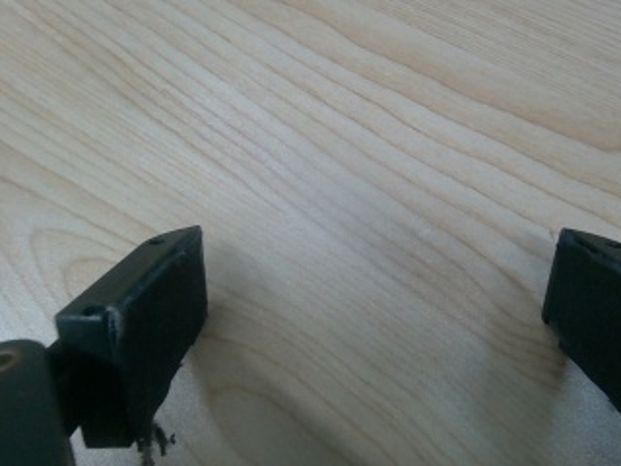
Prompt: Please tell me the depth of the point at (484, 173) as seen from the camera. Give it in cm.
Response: It's about 11.8 cm away.

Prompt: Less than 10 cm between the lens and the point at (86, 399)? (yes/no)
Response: yes

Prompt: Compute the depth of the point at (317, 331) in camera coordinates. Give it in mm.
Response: It's roughly 101 mm from the lens.

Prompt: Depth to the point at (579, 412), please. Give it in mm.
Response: Somewhere near 89 mm.

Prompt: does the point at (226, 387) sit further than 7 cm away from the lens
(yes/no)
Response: yes

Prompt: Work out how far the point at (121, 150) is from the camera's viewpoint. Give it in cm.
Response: Close to 12.8 cm.

